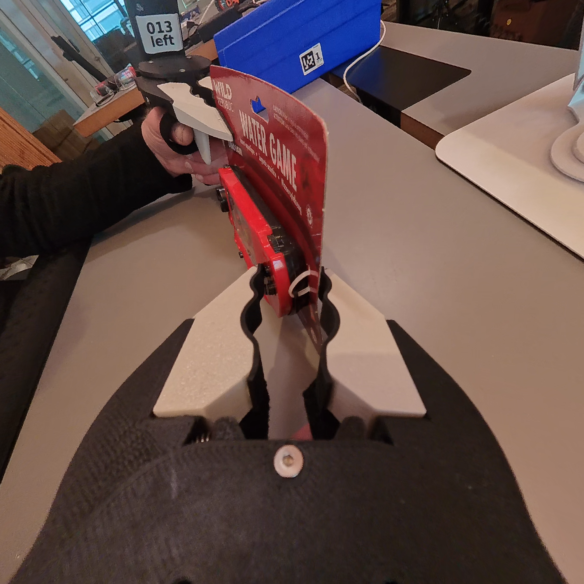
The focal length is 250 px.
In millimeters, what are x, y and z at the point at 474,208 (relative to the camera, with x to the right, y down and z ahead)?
(150, -69, 201)

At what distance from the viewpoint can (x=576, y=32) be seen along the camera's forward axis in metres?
1.229

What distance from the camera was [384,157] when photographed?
0.276 meters

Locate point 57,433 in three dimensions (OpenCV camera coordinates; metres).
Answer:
(-0.222, 0.134, 0.232)

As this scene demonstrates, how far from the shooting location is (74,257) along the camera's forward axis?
40.3 centimetres

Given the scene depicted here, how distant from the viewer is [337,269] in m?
0.218

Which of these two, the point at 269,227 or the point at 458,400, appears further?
the point at 269,227

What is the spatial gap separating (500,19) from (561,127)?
2.263m

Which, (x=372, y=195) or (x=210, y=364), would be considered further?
(x=372, y=195)

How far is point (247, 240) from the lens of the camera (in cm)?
18.0

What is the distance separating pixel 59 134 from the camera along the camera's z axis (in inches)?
121.44

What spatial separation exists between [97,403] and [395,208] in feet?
1.110

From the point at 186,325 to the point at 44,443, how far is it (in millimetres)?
273

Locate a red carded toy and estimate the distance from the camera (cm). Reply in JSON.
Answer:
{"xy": [278, 177], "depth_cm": 14.4}

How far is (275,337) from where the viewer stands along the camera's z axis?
8.04 inches

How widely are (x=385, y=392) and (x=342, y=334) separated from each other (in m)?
0.024

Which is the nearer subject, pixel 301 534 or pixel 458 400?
pixel 301 534

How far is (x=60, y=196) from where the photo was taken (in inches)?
14.20
